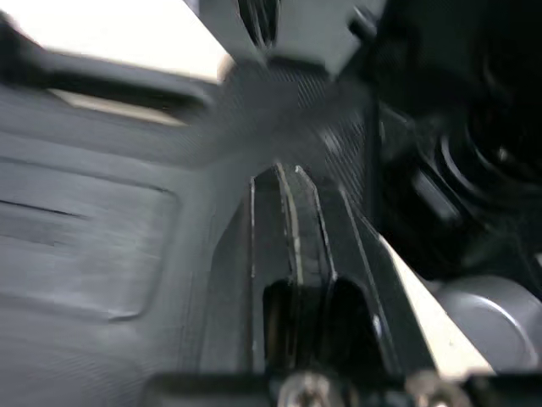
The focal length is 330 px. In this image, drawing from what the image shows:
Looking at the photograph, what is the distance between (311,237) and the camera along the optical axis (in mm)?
61

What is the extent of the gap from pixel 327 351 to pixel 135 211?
9.8 cm

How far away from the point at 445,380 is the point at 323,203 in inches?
1.48

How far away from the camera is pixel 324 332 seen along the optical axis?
0.061 m

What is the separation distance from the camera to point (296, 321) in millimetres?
59

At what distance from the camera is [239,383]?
1.97 inches

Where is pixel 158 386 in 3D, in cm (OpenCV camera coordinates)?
(-1.7, 2.7, 4.9)

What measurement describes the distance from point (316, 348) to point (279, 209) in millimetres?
27

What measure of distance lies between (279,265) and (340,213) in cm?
1.9

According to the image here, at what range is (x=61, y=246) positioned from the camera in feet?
0.400

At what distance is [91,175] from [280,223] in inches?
4.29

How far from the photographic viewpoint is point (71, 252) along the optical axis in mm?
121

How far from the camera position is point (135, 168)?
5.64 inches

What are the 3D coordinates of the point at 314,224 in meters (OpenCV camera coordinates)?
(0.008, 0.004, 0.064)

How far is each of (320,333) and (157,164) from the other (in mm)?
112

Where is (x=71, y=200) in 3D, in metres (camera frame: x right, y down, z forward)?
(-0.079, -0.001, 0.132)

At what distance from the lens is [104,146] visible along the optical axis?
0.486 ft

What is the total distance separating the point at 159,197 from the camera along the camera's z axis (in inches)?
5.43
